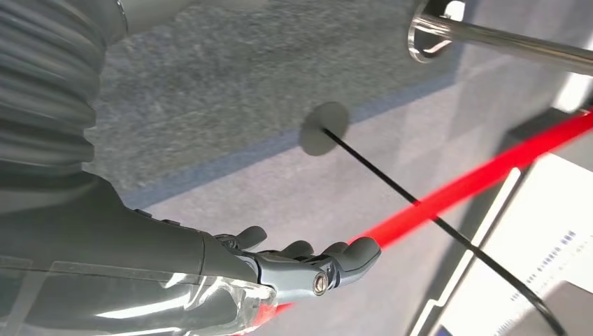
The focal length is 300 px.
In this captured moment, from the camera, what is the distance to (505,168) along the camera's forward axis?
0.595 meters

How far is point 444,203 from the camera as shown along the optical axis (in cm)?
52.9

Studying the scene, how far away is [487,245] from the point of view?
9.424ft

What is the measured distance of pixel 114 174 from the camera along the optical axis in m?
0.971
